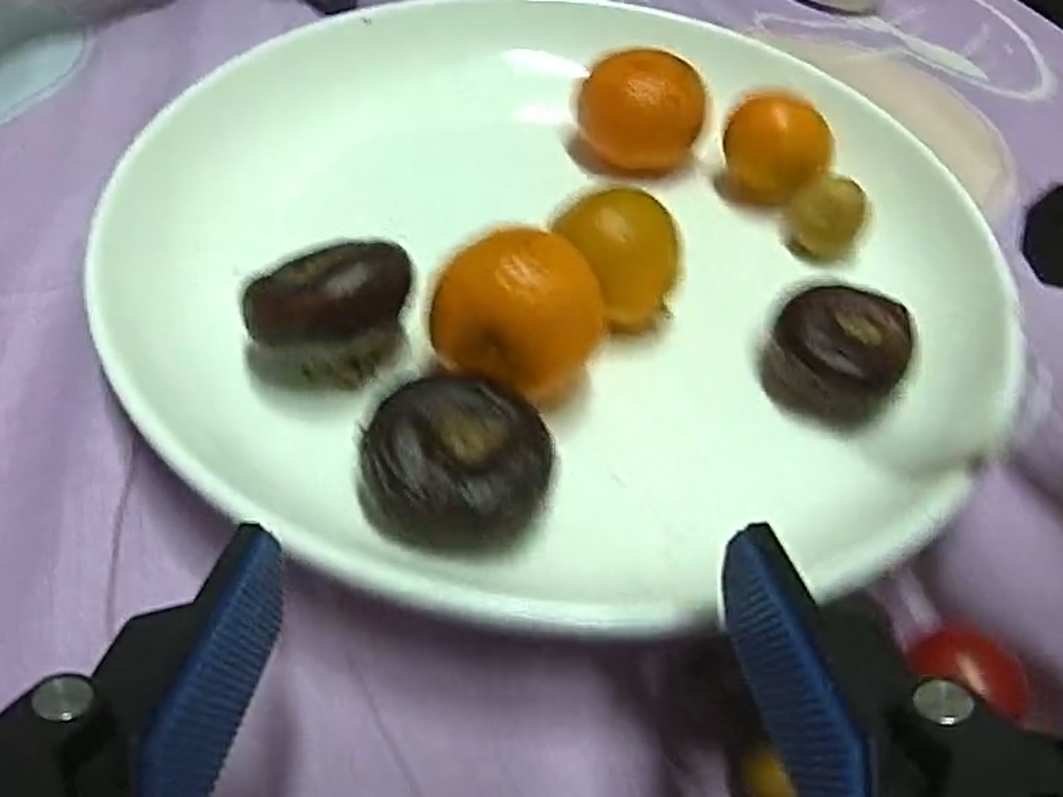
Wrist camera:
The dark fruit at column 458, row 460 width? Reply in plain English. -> Edge to edge, the dark fruit at column 458, row 460 spans 1.5 inches.
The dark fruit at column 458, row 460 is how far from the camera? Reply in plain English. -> The distance from the camera to the dark fruit at column 458, row 460 comes out to 6.4 inches.
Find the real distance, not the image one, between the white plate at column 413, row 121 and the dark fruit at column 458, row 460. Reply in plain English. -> The direct distance between the white plate at column 413, row 121 and the dark fruit at column 458, row 460 works out to 6.3 inches.
